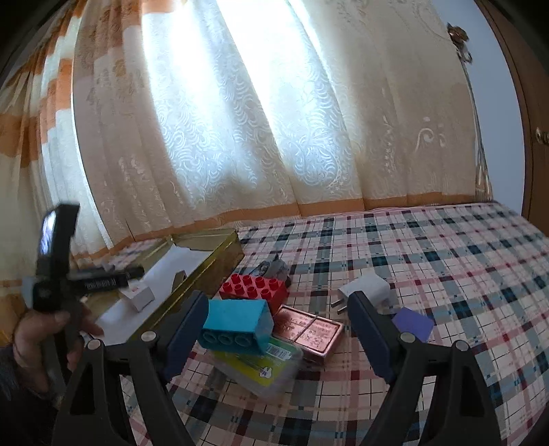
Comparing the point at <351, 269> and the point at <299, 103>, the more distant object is the point at <299, 103>.
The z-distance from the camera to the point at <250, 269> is 33 cm.
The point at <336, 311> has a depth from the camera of 21 cm.
